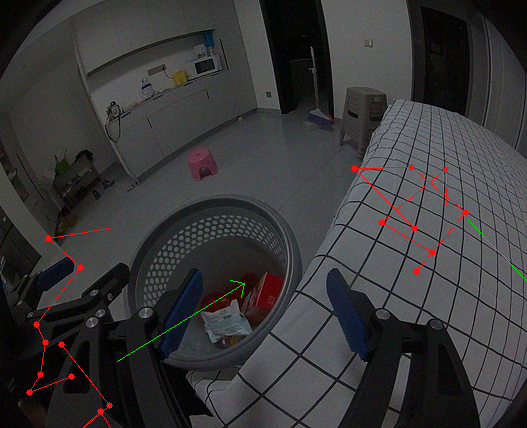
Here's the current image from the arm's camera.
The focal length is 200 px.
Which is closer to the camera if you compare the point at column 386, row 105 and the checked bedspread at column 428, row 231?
Going with the checked bedspread at column 428, row 231.

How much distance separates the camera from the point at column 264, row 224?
310 mm or so.

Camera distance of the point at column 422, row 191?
I'd estimate 235 mm.

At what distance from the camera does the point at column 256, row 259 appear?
Roughly 416 mm from the viewpoint.

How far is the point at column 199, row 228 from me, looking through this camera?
Roughly 364 mm.

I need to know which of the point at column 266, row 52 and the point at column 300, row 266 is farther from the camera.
The point at column 266, row 52.

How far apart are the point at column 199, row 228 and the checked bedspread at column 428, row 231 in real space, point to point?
Around 369 mm, point to point.

